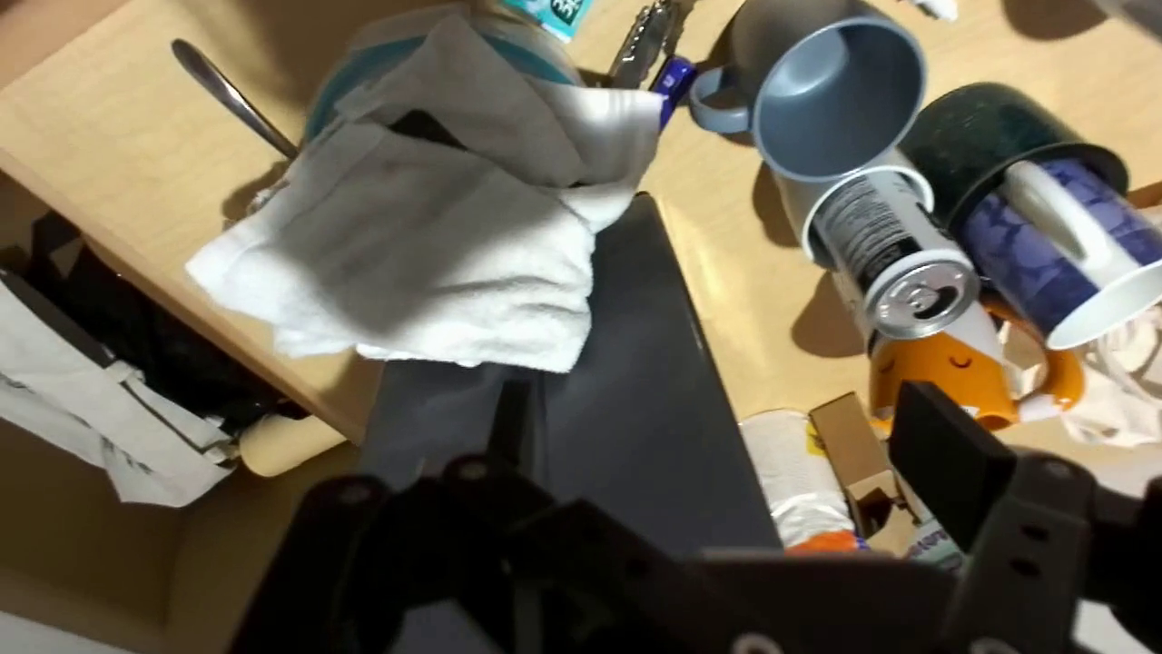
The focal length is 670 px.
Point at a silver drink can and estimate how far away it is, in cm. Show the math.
Position in the image: (899, 251)
Edge pixels: (858, 178), (935, 332)
Span in pixels = sqrt((935 - 858)^2 + (332 - 178)^2) = 172 px
True span: about 9.8 cm
Distance from the camera = focal length * true span / span in pixels = 670 * 9.8 / 172 = 38.2 cm
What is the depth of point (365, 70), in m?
0.322
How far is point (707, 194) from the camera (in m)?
0.484
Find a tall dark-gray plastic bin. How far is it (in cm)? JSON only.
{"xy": [626, 428], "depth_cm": 32.3}
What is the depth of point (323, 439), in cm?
104.0
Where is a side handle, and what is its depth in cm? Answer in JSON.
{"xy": [723, 119], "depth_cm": 35.6}
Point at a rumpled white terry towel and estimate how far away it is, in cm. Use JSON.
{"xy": [435, 255], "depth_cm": 34.7}
